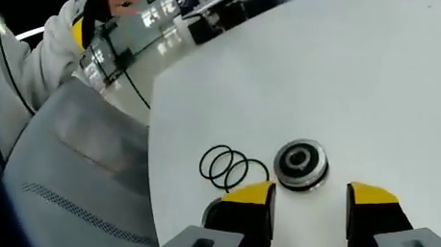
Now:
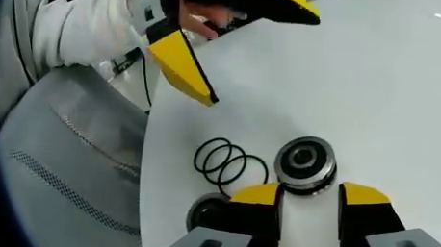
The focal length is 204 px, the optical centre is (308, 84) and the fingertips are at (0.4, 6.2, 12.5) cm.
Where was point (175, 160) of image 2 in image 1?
[181, 169]
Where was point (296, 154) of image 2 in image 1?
[291, 155]
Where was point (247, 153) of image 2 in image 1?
[248, 157]
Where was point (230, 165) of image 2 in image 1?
[234, 170]
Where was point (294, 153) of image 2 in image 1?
[290, 155]
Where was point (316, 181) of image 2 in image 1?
[311, 178]
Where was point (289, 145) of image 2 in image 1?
[285, 148]
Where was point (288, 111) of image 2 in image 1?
[281, 114]
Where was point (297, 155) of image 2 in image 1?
[292, 156]
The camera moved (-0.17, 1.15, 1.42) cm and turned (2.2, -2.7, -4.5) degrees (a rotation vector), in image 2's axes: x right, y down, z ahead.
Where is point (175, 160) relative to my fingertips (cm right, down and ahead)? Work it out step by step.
Match in image 1: (181, 169)
Lens distortion: too large to triangulate
Estimated depth: about 17.1 cm
Right of the camera: about -14.1 cm
Down from the camera: about 8.0 cm
Offset = (right, down, depth) - fingertips = (-14.1, 8.0, 17.1) - (0.4, 6.2, 12.5) = (-14.5, 1.8, 4.6) cm
Would the fingertips close on that exact spot? no
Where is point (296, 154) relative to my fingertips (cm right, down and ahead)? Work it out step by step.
Match in image 1: (291, 155)
Lens distortion: small
Without the rotation = (291, 155) rotated by (-2.2, 2.7, 4.5) degrees = (295, 162)
Disparity in y = 162 - 154 = 8 px, too small to triangulate
Estimated depth: about 13.2 cm
Right of the camera: about -0.9 cm
Down from the camera: about 4.8 cm
Offset = (right, down, depth) - fingertips = (-0.9, 4.8, 13.2) - (0.4, 6.2, 12.5) = (-1.3, -1.4, 0.7) cm
Would the fingertips close on that exact spot? maybe
